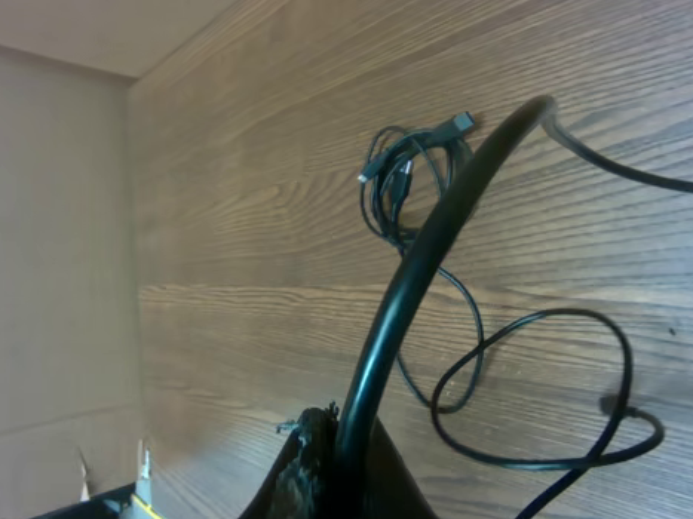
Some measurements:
- Tell me the distance from the viewpoint to the point at x=49, y=42. [cm]
- approx. 73.4cm
- Tell me how much more distant the point at x=98, y=321 is than the point at x=588, y=147. [cm]
- approx. 54.5cm
- Please compute the straight-line distance between the point at x=49, y=42 and the point at x=517, y=473. [cm]
- approx. 85.2cm
- closest to cam between the point at x=233, y=279 and the point at x=472, y=438?
- the point at x=472, y=438
- closer to camera: the point at x=236, y=464 or the point at x=517, y=473?
- the point at x=517, y=473
